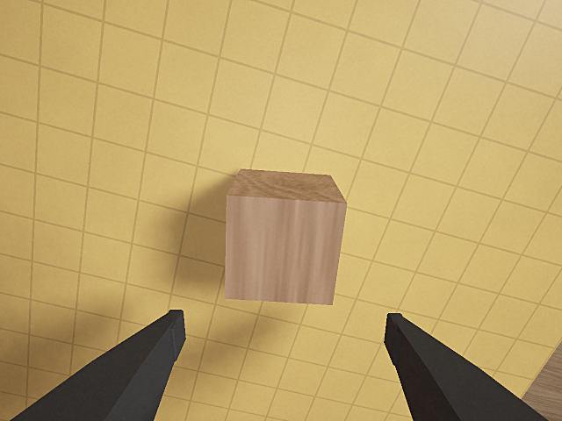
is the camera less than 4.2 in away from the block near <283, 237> No
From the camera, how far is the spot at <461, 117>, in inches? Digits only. 7.3
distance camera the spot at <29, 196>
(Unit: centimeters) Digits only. 20.0
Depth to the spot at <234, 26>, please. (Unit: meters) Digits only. 0.170
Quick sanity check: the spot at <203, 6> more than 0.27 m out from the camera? No
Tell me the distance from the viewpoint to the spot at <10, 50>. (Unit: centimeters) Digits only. 17.3
